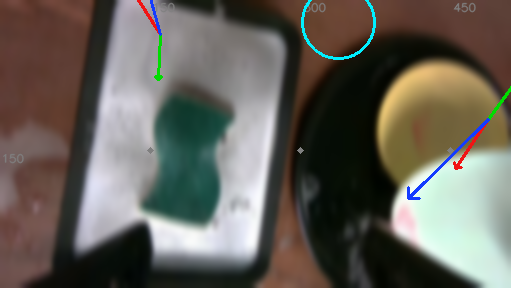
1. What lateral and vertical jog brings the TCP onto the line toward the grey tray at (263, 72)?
Right by 0.007 m and up by 0.019 m
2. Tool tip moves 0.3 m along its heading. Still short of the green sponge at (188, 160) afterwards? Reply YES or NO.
NO
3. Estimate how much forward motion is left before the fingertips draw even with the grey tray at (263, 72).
Approx. 0.216 m
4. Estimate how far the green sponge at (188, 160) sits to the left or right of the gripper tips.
Left by 0.066 m
